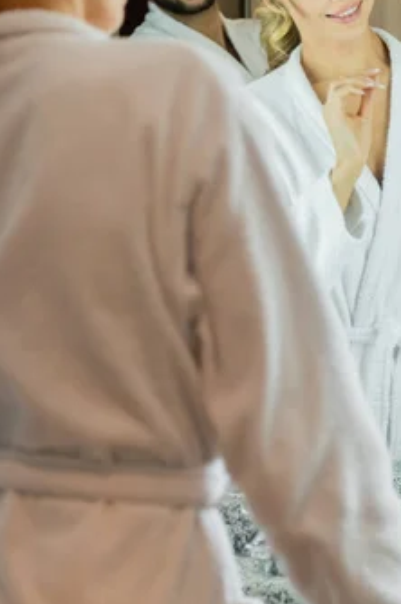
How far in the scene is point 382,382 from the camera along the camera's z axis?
5.12 ft

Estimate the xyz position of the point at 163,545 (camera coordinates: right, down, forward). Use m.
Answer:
(-0.03, 0.17, 0.99)

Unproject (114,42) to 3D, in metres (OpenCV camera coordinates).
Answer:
(-0.06, -0.18, 0.97)

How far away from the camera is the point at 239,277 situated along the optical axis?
93 centimetres

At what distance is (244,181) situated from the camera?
0.94 m

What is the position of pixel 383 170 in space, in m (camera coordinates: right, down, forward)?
(0.21, -0.15, 1.55)

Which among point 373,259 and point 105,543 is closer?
point 105,543

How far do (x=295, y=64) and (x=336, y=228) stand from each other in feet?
0.64

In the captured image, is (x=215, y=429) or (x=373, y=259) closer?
(x=215, y=429)

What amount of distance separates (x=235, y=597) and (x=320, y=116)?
704 millimetres

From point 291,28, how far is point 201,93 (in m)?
0.67

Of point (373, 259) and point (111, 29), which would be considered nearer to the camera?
point (111, 29)

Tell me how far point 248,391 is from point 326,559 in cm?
13

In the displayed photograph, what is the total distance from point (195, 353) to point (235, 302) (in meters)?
0.06

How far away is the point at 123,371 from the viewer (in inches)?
37.5

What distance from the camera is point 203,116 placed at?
3.04 ft

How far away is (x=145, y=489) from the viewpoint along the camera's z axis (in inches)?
39.2

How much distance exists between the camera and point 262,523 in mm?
970

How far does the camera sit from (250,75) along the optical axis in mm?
1591

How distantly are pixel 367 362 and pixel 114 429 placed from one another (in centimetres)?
65

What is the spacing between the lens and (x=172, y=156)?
924mm
